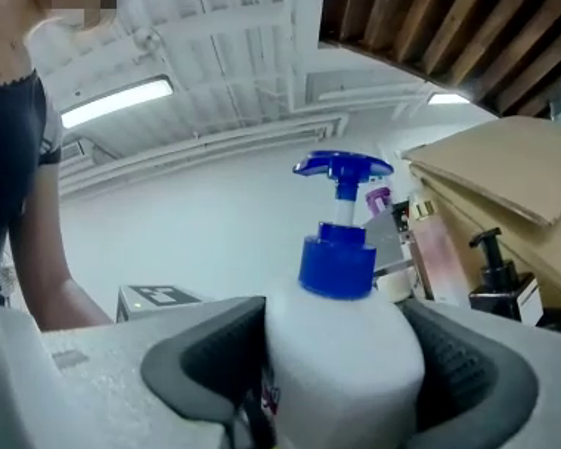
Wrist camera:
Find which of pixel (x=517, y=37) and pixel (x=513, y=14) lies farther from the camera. pixel (x=517, y=37)
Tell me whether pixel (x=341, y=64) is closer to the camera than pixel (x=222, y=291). Yep
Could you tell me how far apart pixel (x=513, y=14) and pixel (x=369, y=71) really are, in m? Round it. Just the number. 1.6
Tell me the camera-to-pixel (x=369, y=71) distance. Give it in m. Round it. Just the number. 2.0
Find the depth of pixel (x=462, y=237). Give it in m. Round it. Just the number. 0.3
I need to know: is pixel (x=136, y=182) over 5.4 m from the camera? Nope
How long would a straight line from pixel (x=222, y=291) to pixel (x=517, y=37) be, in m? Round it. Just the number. 3.7
